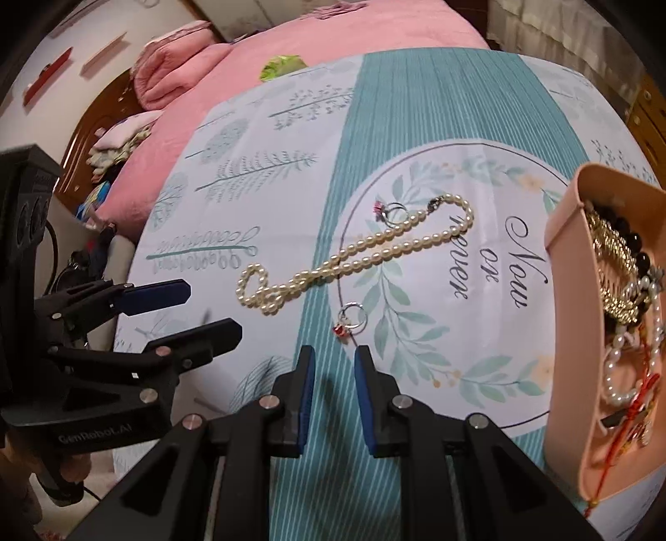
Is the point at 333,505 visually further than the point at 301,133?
No

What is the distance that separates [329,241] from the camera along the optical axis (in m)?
0.169

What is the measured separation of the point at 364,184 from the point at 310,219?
0.153 feet

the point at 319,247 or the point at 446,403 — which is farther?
the point at 319,247

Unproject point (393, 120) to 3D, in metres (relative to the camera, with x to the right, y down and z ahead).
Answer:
(0.053, -0.147, 0.186)

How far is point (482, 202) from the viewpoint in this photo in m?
0.140

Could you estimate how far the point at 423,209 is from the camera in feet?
0.501

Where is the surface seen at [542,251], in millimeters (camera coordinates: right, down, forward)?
(129, -22, 117)

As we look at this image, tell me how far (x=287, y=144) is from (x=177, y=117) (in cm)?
112.6

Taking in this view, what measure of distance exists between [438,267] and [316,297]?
0.077m

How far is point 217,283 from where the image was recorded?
0.640ft

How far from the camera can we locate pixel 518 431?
0.310ft

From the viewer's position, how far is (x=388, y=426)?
0.072m

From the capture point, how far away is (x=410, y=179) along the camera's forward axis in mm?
162

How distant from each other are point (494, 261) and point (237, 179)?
23.9cm

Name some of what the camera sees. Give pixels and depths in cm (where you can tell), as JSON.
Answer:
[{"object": "patterned cloth", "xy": [416, 107], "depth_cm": 18.4}, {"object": "pearl necklace", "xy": [353, 253]}, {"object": "pink tray", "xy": [570, 332]}, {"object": "red stone", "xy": [351, 320], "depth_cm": 14.8}, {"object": "pink stone", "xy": [390, 211], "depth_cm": 16.0}]

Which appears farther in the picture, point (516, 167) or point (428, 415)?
point (516, 167)

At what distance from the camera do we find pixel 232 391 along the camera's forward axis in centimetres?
16.1
